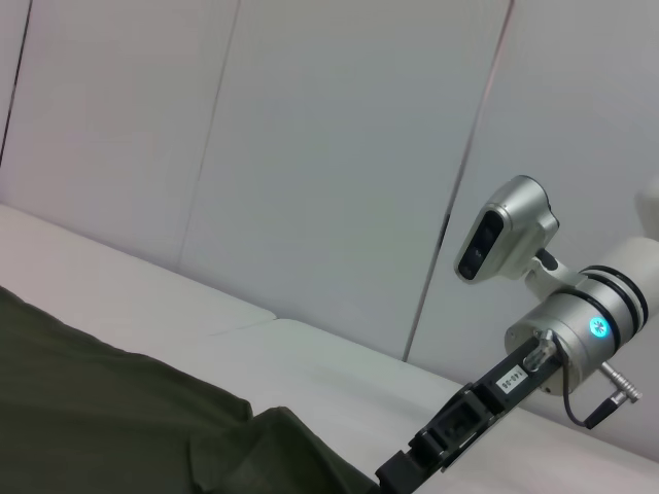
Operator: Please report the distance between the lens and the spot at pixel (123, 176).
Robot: approximately 1010 millimeters
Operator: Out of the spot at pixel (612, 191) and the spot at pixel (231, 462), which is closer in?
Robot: the spot at pixel (231, 462)
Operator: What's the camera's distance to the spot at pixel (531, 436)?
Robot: approximately 680 millimeters
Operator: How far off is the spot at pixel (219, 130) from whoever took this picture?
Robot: approximately 941 millimeters
